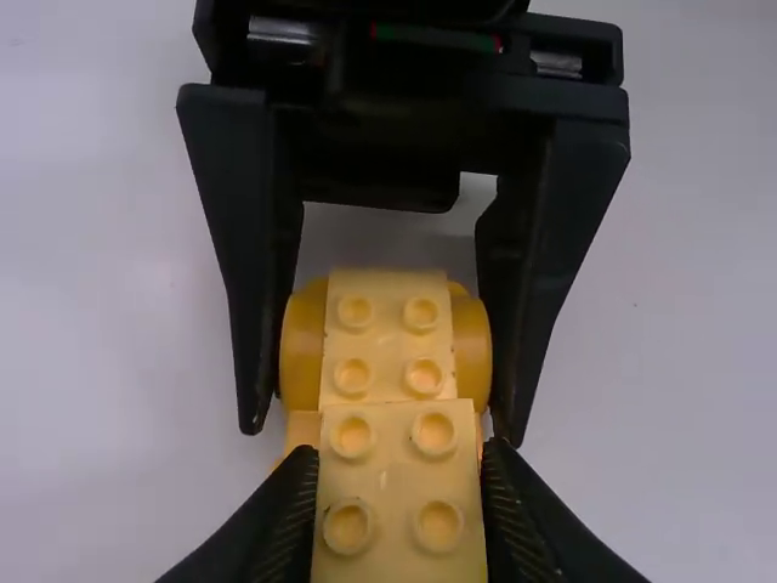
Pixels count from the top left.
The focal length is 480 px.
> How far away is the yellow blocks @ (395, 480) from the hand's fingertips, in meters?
0.004 meters
